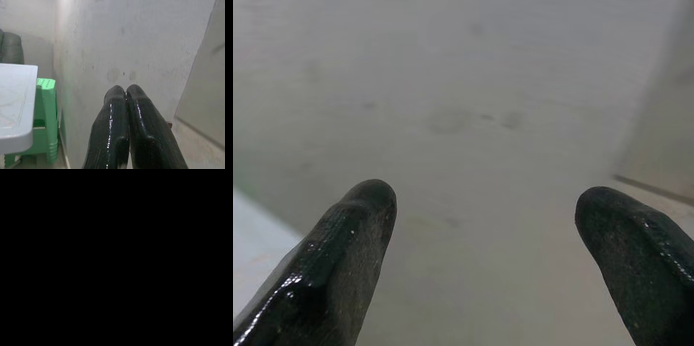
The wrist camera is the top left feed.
Of the green stool @ (44,120) and point (13,136), which has the smaller depth? -> Point (13,136)
Of point (127,107) and point (71,36), which has the smaller depth? -> Point (127,107)
Of point (88,16) and point (99,36), which has the smaller depth? -> Point (99,36)
How far does point (205,19) lie from the point of view of this shot? -> 205 mm
How much distance separates the camera from point (193,142)? -> 218 mm
Point (88,16) from the green stool @ (44,120), distance? -> 693 mm
